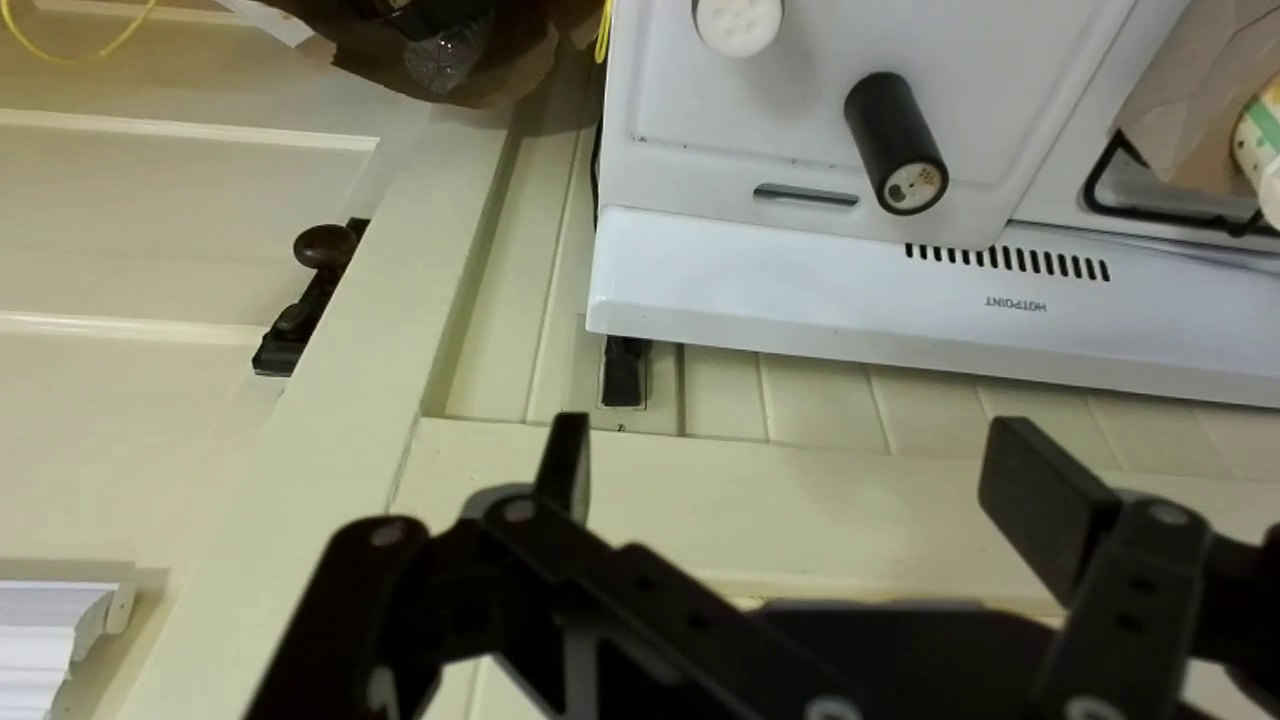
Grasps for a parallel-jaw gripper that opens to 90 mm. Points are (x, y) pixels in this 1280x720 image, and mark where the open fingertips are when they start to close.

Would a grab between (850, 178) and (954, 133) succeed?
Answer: Yes

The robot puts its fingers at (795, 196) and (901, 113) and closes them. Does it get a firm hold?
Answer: No

